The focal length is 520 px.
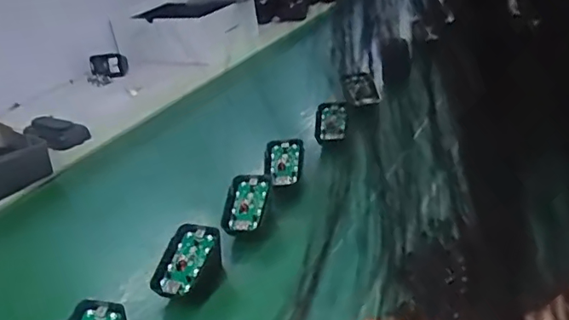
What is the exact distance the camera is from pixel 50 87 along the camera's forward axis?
916 mm

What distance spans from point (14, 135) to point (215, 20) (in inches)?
15.14

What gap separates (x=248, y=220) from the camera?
0.507 m

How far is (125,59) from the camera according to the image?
959mm

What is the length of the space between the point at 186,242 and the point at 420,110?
384mm

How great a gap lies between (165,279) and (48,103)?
0.594 metres

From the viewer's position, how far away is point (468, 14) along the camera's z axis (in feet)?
2.688

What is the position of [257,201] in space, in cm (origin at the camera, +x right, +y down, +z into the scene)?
(-2.7, 4.1, 52.4)

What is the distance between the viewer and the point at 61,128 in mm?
716

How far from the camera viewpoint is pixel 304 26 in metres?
1.154

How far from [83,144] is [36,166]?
0.321 ft

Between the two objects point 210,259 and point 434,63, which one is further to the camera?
point 434,63

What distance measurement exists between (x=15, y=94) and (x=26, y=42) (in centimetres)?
24.6

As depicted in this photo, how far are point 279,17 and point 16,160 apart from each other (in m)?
0.751

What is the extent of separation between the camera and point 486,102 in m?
0.700

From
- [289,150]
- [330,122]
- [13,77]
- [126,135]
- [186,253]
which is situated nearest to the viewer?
[186,253]

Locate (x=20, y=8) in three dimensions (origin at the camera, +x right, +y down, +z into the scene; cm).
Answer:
(-28.2, -16.2, 56.1)

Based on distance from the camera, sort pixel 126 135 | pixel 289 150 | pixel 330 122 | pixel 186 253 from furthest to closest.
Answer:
pixel 126 135 > pixel 330 122 > pixel 289 150 > pixel 186 253

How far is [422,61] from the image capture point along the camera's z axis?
80.0 centimetres

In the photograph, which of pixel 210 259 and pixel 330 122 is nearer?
pixel 210 259

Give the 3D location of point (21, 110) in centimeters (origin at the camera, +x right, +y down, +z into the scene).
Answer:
(-44.3, -8.4, 88.6)

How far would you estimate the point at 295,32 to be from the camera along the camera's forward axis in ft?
3.701

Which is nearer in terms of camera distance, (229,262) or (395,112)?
(229,262)
